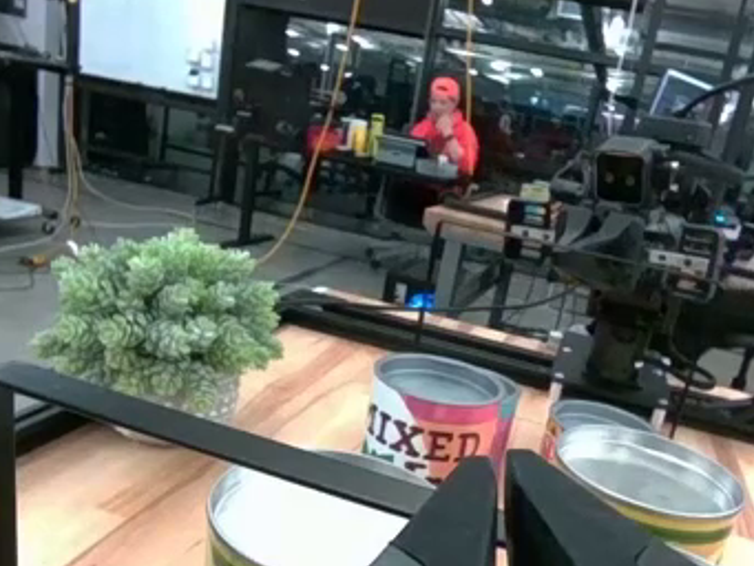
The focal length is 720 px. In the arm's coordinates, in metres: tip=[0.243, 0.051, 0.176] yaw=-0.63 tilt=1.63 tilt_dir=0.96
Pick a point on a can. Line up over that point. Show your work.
Can: at (434, 410)
Where the gripper would land: below the image
Error right in the image ≈ 0.000 m
Error up in the image ≈ 0.145 m
Image right, in the arm's axes = (cos(yaw), sin(yaw)) = (cos(-0.63), sin(-0.63)) = (0.808, -0.589)
Image up, in the arm's axes = (-sin(yaw), cos(yaw)) = (0.589, 0.808)
Move = error right × image right + error up × image up = 0.000 × (0.808, -0.589) + 0.145 × (0.589, 0.808) = (0.085, 0.117) m
Target = tip + move = (0.243, 0.051) + (0.085, 0.117) = (0.328, 0.168) m
Length of the move = √(0.085² + 0.117²) = 0.145 m
Lined up before moving (within 0.02 m)? 0.145 ≥ 0.02, so no
